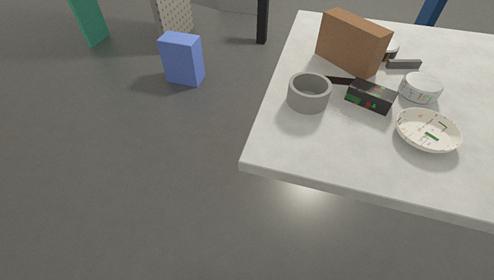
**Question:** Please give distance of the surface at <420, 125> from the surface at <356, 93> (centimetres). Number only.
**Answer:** 14.2

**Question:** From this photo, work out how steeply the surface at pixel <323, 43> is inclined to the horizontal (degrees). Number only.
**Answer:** 90

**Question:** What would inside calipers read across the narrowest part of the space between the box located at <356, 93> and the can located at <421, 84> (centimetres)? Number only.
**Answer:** 4.3

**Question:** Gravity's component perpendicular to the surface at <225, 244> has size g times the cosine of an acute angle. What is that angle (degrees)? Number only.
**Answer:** 0

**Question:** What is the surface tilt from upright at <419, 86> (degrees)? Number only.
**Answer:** 89

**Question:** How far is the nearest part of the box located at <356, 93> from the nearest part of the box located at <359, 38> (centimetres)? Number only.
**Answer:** 4.8

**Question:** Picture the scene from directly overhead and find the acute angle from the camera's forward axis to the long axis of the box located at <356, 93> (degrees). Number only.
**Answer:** 54

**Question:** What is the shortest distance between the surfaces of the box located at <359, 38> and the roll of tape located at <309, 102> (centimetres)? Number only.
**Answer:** 12.0

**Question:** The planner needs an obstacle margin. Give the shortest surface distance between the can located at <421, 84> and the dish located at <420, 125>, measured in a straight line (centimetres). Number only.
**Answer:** 4.1

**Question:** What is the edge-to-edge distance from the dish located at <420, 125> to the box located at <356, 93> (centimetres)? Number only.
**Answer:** 1.9

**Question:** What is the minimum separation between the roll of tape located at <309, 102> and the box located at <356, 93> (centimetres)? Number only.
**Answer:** 4.1

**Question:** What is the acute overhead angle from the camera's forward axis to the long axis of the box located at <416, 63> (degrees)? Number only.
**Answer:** 88

